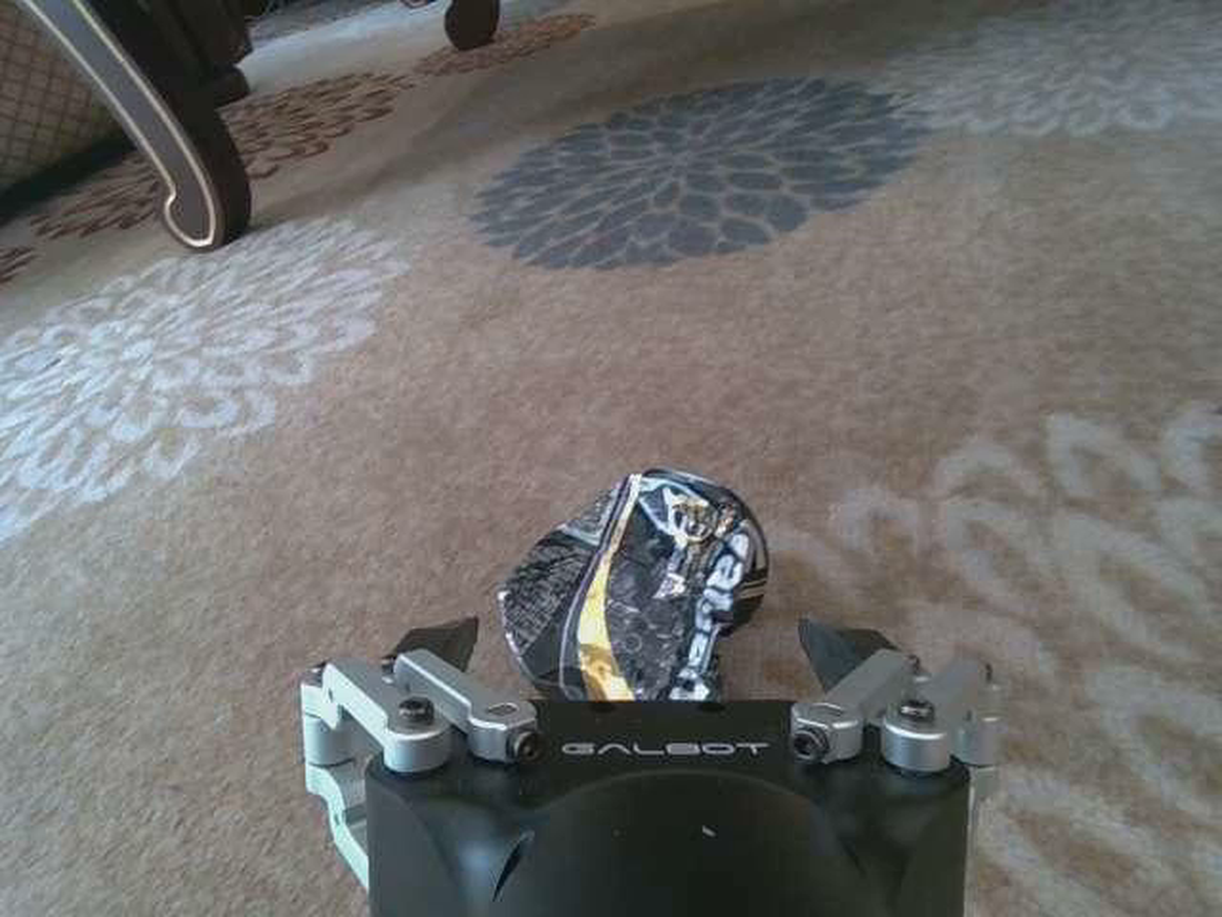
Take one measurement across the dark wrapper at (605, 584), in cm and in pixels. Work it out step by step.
Physical size ≈ 9.5 cm
Endpoints: (501, 584), (764, 584)
Size in pixels = 764 − 501 = 263 px
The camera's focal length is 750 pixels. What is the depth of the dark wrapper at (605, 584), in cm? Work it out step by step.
Distance = focal length × physical size / size in pixels = 750 × 9.5 / 263 = 27.1 cm
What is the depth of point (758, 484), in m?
0.329
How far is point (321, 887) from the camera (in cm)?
23.9
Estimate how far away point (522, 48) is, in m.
1.121
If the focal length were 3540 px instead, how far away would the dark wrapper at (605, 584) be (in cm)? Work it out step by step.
Distance = focal length × physical size / size in pixels = 3540 × 9.5 / 263 = 127.9 cm
